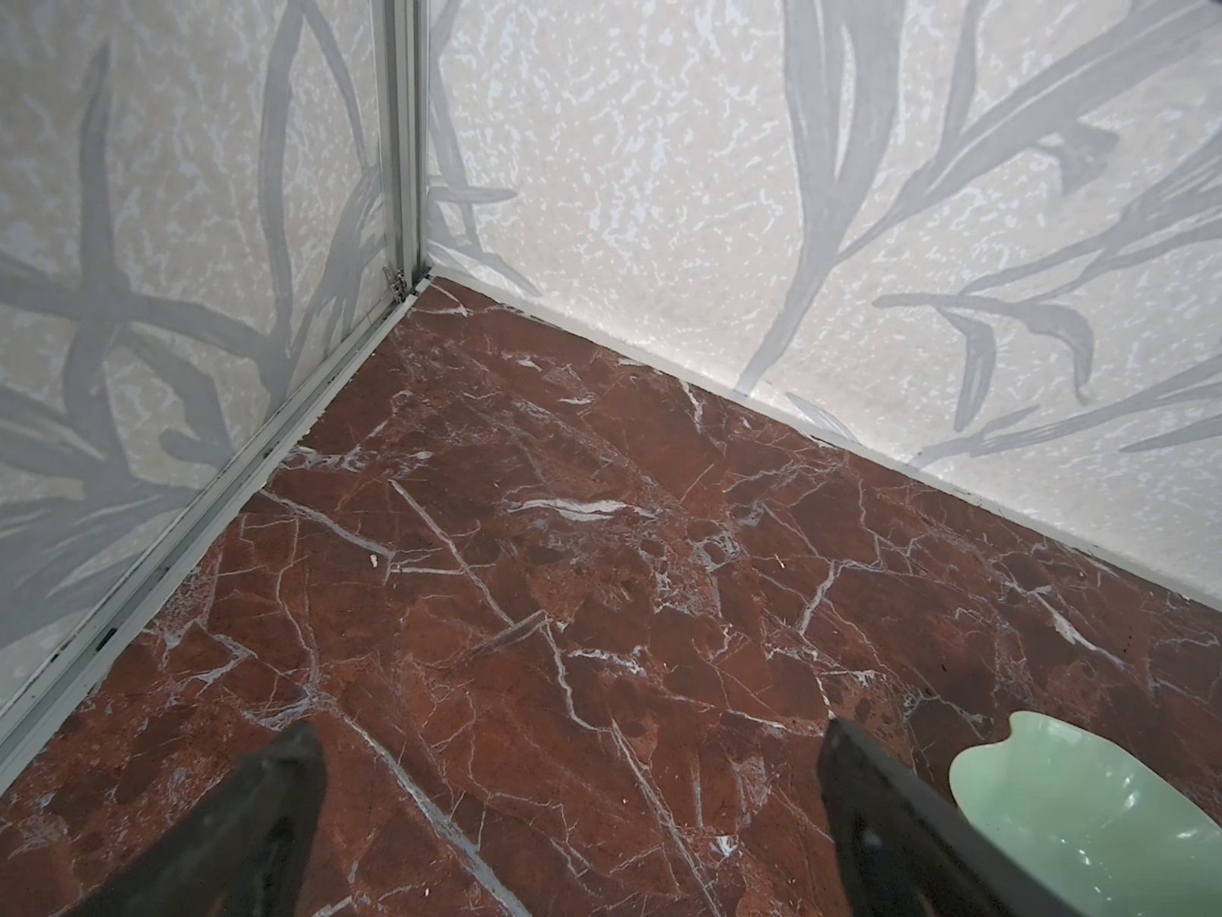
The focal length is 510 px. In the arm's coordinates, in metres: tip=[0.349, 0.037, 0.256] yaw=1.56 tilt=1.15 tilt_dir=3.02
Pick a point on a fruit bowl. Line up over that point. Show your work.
Fruit bowl: at (1064, 800)
Spot straight below the gripper: (460, 846)
Gap right in the picture ≈ 0.389 m
Gap up in the picture ≈ 0.020 m
Picture right, in the arm's axes = (cos(yaw), sin(yaw)) = (cos(1.56), sin(1.56)) = (0.011, 1.000)
Picture up, in the arm's axes = (-sin(yaw), cos(yaw)) = (-1.000, 0.011)
Move = gap right · picture right + gap up · picture up = 0.389 · (0.011, 1.000) + 0.020 · (-1.000, 0.011) = (-0.016, 0.389) m
Goal = tip + move = (0.349, 0.037) + (-0.016, 0.389) = (0.333, 0.426) m
Distance to move = √((-0.016)² + 0.389²) = 0.389 m
Lined up already (within 0.02 m)? 0.389 ≥ 0.02, so no
